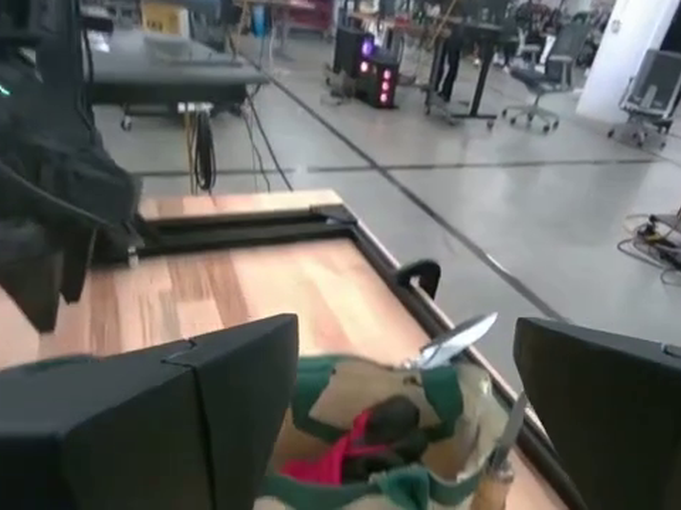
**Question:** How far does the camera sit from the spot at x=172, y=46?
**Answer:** around 1099 mm

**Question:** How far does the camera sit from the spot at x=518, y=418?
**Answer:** around 234 mm

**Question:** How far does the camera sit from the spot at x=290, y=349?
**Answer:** around 100 mm

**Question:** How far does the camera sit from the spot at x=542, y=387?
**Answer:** around 93 mm

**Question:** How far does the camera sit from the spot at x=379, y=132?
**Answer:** around 4088 mm

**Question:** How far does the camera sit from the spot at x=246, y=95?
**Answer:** around 1003 mm

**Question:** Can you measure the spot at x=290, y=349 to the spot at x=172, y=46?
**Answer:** around 1187 mm

